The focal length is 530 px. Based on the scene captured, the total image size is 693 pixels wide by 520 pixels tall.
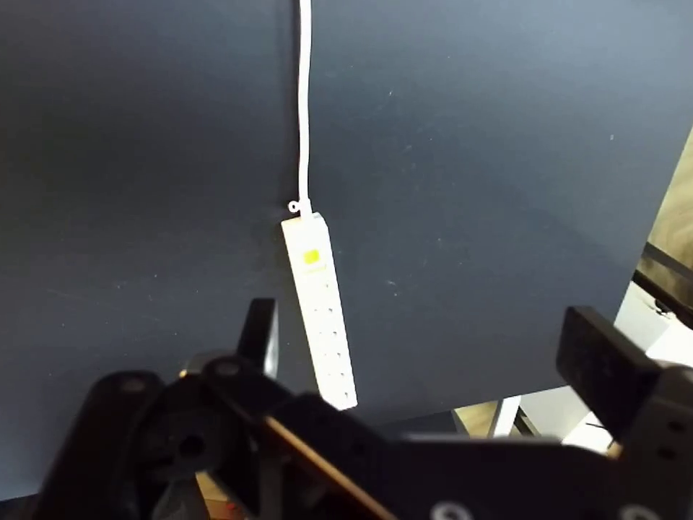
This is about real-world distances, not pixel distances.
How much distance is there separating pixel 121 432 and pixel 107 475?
0.035 ft

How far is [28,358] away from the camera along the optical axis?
25.22 inches

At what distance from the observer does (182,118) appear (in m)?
0.55

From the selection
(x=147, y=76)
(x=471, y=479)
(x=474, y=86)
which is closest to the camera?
(x=471, y=479)

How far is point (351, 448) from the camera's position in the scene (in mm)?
85

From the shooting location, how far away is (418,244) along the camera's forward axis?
728mm

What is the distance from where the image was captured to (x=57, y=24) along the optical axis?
1.549ft

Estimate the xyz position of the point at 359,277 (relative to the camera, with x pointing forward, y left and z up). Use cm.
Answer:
(72.8, -1.7, -2.4)

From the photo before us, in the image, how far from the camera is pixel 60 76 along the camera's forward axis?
494mm

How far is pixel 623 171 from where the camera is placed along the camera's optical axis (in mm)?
768

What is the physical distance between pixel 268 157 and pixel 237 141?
0.127ft

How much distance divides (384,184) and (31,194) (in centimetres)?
39.6

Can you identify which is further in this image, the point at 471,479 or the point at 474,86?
the point at 474,86

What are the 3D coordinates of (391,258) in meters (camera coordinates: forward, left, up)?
(0.727, -0.061, 0.002)

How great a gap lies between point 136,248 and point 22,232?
118mm

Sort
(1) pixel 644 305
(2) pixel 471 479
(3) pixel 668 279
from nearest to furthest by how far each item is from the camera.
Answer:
(2) pixel 471 479
(1) pixel 644 305
(3) pixel 668 279

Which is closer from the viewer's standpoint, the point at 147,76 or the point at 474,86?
the point at 147,76

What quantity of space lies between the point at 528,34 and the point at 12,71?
54.0cm

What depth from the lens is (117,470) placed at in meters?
0.08

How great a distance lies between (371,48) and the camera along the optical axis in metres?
0.57

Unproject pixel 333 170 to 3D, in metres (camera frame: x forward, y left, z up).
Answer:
(0.630, 0.016, 0.106)

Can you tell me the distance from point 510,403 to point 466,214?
1.659ft

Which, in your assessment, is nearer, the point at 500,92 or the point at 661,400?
the point at 661,400
